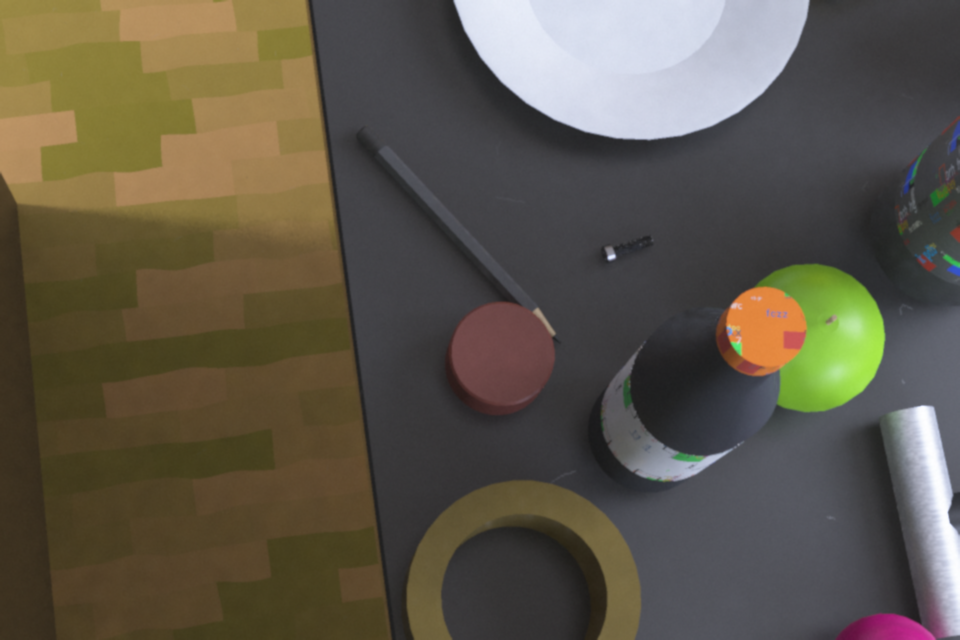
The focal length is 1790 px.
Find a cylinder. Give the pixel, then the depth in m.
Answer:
(499, 358), 0.856 m

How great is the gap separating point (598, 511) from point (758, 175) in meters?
0.21

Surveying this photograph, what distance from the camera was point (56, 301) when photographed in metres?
1.66

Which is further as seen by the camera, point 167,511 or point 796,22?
point 167,511

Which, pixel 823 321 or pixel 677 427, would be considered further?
pixel 823 321

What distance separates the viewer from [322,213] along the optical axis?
1.71 m

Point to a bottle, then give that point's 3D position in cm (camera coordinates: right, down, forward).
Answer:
(695,390), at (8.6, 2.8, 71.4)

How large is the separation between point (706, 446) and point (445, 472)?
0.556ft

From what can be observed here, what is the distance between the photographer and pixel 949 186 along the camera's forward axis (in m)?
0.81

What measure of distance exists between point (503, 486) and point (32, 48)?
41.37 inches

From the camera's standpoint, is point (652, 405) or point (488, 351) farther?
point (488, 351)

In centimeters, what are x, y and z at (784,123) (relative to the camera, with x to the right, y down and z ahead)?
(15.8, -10.2, 92.7)

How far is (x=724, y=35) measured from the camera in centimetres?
92.8

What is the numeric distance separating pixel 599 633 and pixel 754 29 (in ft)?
1.07

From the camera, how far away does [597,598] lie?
0.84 meters

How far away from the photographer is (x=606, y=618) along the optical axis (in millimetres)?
812

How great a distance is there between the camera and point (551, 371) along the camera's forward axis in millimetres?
858

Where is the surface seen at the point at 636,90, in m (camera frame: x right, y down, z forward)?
(0.080, -0.117, 0.914)

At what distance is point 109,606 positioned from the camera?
1602mm
